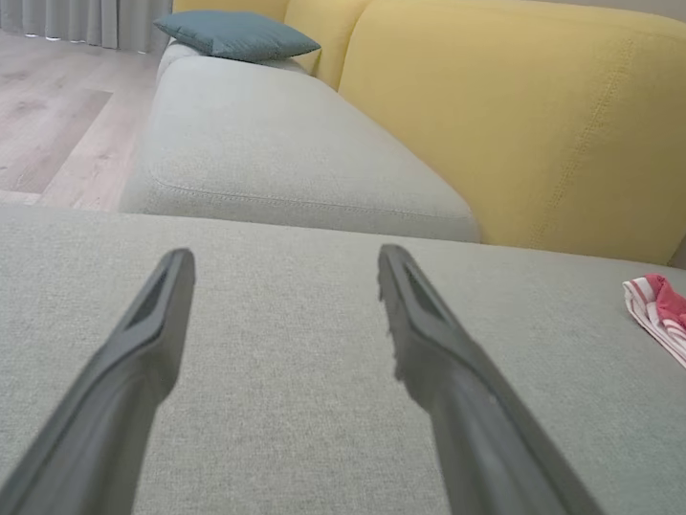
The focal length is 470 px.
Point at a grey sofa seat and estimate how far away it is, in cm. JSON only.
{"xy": [264, 153], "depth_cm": 72.6}
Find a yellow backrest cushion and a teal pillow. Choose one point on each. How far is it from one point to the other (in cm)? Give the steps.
Yellow backrest cushion: pixel (565, 105), depth ≈ 66.6 cm
Teal pillow: pixel (238, 35), depth ≈ 163.9 cm
Offset across the image ≈ 74.4 cm
Depth offset = 163.9 - 66.6 = 97.3 cm
Straight-line distance = √(offset across the image² + depth offset²) = √(74.4² + 97.3²) = 122.5 cm
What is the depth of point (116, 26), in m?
3.386
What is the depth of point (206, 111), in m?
0.892
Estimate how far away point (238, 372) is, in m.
0.282
